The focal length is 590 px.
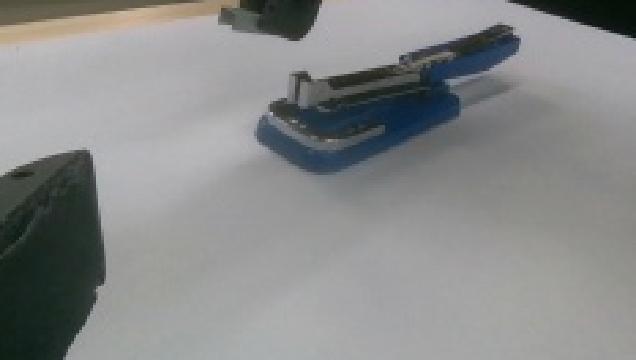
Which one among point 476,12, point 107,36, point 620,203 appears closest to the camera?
point 620,203

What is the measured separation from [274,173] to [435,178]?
8.2cm

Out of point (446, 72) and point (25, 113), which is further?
point (446, 72)

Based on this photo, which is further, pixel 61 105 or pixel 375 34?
pixel 375 34

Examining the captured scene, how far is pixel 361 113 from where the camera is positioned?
317 mm

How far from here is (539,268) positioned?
0.815 ft

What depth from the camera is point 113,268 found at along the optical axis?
21.6 cm

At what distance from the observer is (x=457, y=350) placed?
20.4cm

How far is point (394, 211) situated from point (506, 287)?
0.060 meters

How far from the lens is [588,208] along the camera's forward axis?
0.296 metres

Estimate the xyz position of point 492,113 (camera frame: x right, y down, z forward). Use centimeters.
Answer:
(11.4, -4.4, 38.3)

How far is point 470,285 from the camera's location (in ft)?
0.766

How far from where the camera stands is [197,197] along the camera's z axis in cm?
26.0

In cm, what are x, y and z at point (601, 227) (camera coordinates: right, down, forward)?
(13.5, 2.2, 28.3)

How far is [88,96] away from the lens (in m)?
0.329

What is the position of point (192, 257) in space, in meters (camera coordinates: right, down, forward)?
(-0.047, 0.029, 0.226)

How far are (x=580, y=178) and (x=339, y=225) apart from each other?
149 mm

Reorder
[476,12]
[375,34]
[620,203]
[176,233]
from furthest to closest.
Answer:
[476,12] > [375,34] > [620,203] > [176,233]

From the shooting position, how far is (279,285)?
219mm

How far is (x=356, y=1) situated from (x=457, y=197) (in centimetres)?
33.9

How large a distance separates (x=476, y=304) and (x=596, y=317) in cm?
4.6

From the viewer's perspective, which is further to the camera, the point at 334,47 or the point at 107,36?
the point at 334,47

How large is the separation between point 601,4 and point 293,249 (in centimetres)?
77.9
